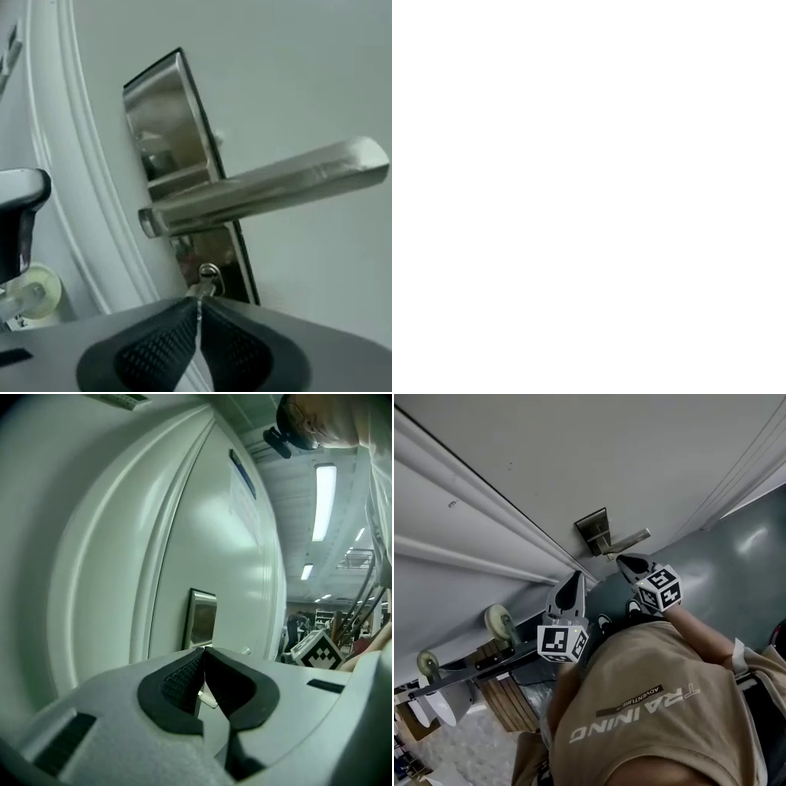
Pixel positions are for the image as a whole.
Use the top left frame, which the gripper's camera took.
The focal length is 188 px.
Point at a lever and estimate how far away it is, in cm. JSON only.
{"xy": [270, 184], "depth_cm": 7.2}
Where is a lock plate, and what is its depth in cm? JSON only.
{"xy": [164, 121], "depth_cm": 14.5}
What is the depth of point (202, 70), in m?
0.13
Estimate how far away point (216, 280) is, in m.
0.16
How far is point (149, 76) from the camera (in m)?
0.14
